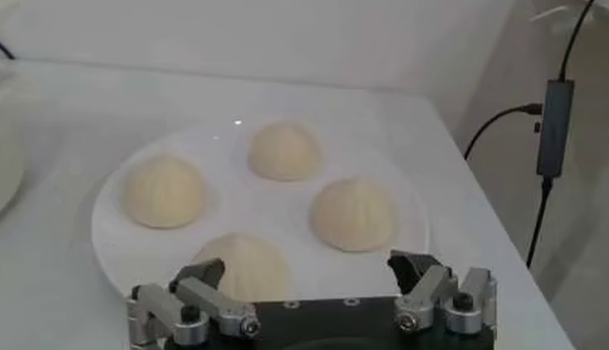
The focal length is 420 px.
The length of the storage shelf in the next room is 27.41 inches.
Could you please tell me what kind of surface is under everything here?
Things are resting on a smooth white tabletop next to a pale wall.
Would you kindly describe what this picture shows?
A robotic gripper is positioned near a white plate holding four pale, dome-shaped buns on a white table, with a black cable hanging off to the right.
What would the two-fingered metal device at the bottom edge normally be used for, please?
Gripping and picking up objects.
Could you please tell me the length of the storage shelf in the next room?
27.41 inches
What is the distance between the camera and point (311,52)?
0.691 m.
